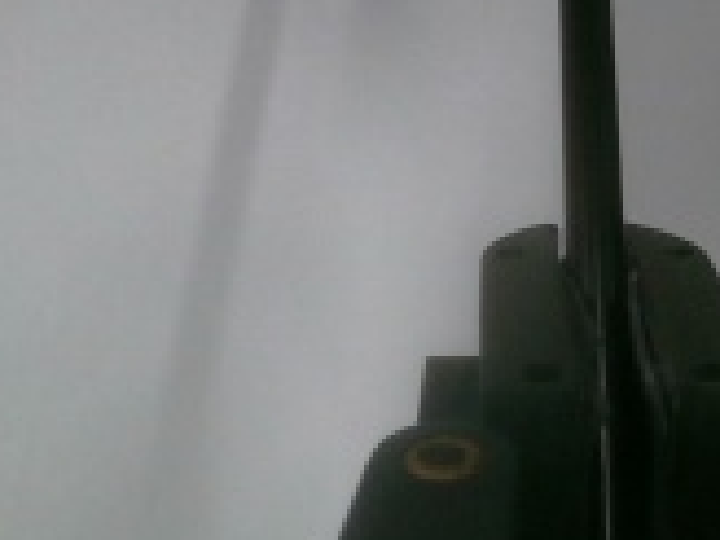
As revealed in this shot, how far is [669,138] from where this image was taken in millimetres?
177

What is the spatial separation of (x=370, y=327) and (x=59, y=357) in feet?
0.164

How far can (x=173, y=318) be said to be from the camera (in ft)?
0.536

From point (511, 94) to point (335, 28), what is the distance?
1.38 inches

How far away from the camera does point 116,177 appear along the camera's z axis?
170mm

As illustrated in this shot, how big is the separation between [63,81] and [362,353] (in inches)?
2.80

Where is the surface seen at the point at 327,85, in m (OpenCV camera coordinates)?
(-0.005, -0.034, 0.177)

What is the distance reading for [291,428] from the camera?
0.159 m

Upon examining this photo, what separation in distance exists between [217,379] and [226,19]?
0.067 m

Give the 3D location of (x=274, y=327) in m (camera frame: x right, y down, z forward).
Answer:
(-0.014, 0.009, 0.164)

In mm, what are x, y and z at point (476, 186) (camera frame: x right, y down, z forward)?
(22, -15, 172)

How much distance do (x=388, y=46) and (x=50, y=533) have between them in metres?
0.101

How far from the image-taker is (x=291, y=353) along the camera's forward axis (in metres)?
0.163

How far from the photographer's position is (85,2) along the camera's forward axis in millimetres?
179

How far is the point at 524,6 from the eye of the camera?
183 mm

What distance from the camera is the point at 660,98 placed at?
17.9 centimetres

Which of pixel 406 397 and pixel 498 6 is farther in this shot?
pixel 498 6

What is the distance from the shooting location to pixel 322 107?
0.575 ft
